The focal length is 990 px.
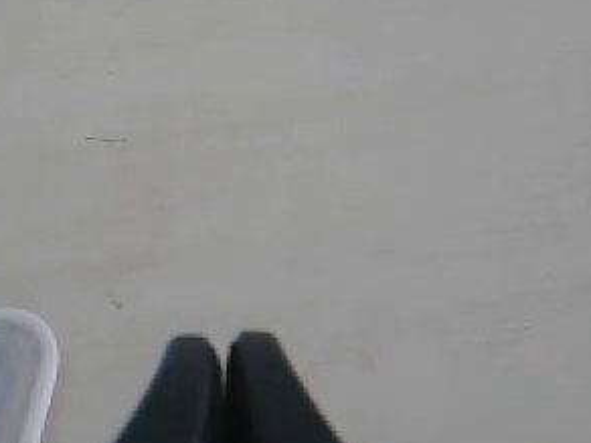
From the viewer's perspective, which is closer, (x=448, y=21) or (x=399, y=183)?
(x=399, y=183)

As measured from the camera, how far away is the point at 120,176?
1.517 feet

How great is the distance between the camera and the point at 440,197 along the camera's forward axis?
414 millimetres

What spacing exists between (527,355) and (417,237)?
0.231ft

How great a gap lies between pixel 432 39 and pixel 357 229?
14.7 cm

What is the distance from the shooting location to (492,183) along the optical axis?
0.416m

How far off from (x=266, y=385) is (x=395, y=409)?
241 mm

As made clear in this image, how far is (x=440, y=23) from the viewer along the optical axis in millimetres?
520

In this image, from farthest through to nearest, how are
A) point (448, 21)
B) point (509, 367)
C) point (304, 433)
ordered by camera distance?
point (448, 21) > point (509, 367) > point (304, 433)

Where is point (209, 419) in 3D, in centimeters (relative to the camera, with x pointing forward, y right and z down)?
(9.6, -0.8, 1.9)

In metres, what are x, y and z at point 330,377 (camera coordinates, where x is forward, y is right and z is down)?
(0.352, 0.012, 0.054)

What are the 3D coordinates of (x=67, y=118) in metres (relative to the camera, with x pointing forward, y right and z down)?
(0.510, -0.118, -0.053)

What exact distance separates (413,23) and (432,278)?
19.1 cm

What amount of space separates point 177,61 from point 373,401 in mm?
259

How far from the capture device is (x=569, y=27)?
1.628 ft

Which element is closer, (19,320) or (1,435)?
(1,435)

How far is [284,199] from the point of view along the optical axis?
1.410 feet

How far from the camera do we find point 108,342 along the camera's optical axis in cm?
38.2

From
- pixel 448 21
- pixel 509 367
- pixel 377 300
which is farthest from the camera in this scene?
pixel 448 21

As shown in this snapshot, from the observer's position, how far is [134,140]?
48.4cm

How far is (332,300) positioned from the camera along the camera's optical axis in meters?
0.380

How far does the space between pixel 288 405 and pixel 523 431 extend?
24.0 cm

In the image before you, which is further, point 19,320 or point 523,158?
point 523,158
